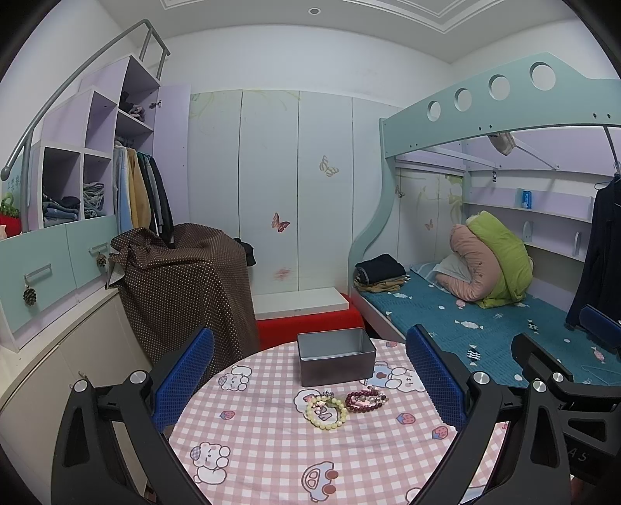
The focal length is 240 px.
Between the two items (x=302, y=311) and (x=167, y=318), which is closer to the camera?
(x=167, y=318)

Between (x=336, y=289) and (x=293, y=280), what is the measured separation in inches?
13.44

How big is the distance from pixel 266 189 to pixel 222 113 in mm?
654

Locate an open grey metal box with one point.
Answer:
[336, 356]

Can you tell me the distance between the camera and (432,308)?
4.244ft

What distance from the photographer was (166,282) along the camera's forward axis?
0.820m

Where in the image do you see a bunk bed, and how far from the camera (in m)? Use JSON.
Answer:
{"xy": [485, 323], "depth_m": 1.047}

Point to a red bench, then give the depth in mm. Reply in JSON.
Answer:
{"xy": [311, 324], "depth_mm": 1451}

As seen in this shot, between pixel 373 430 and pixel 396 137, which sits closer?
pixel 373 430

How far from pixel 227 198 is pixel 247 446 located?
1502 millimetres

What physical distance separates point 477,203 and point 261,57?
7.072 feet

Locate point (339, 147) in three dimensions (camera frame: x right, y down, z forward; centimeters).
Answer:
(19.7, -81.2, 159.5)

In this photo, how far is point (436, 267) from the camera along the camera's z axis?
162.2 cm

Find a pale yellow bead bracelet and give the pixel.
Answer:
(327, 413)

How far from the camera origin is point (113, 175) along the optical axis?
81.3 cm

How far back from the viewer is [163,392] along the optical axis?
6.0 cm

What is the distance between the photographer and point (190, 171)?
1.411 metres

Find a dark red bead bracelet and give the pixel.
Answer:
[367, 399]

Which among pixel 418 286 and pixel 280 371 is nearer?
pixel 280 371

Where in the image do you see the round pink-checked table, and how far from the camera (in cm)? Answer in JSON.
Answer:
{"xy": [272, 447], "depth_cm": 27.9}

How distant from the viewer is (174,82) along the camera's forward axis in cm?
119.7

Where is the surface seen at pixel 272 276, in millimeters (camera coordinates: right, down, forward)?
(-286, 117, 1713)

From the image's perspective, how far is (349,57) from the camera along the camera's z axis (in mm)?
1438
